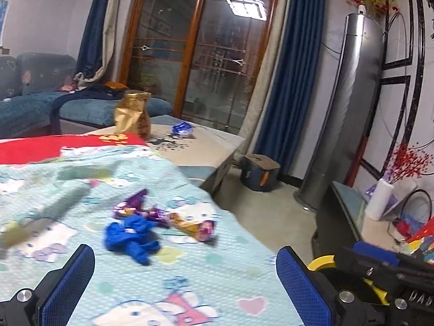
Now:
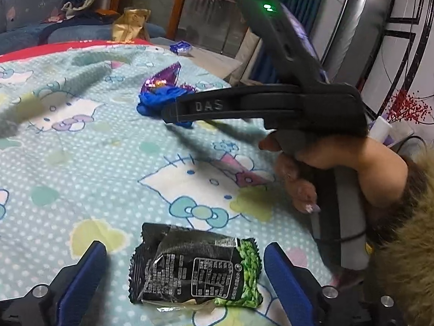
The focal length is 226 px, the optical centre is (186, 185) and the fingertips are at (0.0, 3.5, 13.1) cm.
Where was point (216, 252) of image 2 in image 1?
out of view
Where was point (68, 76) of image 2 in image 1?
[47, 202]
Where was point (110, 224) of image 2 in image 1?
out of view
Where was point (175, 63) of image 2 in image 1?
[144, 190]
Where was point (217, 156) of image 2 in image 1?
[165, 295]
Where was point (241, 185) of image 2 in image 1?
[179, 325]
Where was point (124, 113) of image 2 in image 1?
[93, 246]
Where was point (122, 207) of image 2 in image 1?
out of view
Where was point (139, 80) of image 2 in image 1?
[113, 202]
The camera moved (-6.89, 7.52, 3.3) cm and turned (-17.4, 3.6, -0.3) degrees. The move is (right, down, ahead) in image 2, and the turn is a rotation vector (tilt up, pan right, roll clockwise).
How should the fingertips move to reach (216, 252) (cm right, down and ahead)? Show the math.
Match in image 1: out of view, so can't triangulate
Estimated depth: about 12.0 cm
Right of the camera = (x - centre x) * depth / focal length = (216 - 186) * 12.0 / 226 = 1.6 cm
Down from the camera = (y - centre y) * depth / focal length = (252 - 185) * 12.0 / 226 = 3.6 cm
Offset = (right, down, depth) - fingertips = (1.6, 3.6, 12.0) - (0.0, 3.5, 13.1) = (1.6, 0.1, -1.1) cm
Between the fingers? yes
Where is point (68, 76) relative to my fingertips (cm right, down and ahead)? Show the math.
Match in image 1: (47, 202)
Lens distortion: too large to triangulate
Estimated depth: about 22.8 cm
Right of the camera: about -14.6 cm
Down from the camera: about -13.5 cm
Offset = (right, down, depth) - fingertips = (-14.6, -13.5, 22.8) - (0.0, 3.5, 13.1) = (-14.6, -17.0, 9.7) cm
Between the fingers? no
